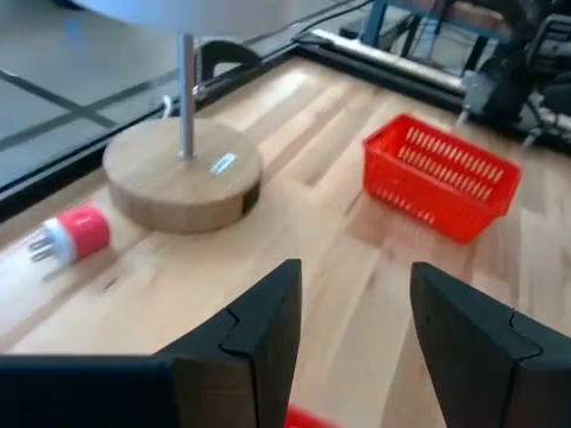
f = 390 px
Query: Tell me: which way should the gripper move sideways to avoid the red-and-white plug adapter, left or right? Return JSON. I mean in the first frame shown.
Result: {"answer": "right"}
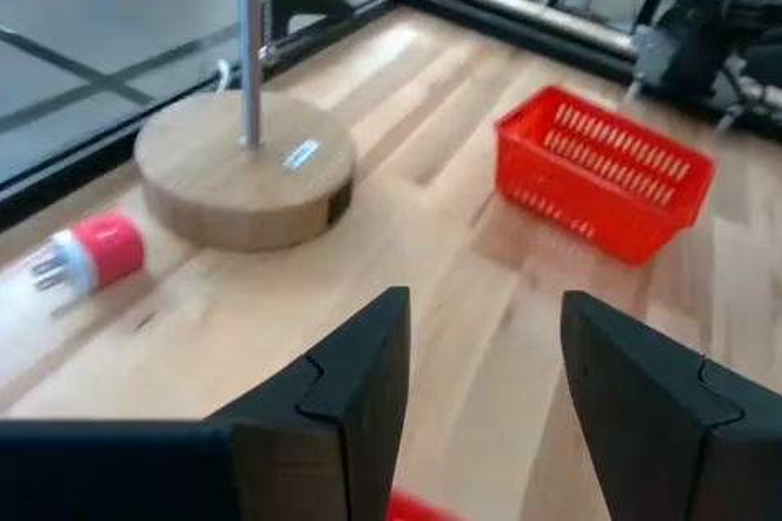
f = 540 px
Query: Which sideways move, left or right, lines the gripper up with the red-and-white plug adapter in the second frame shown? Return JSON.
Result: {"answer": "left"}
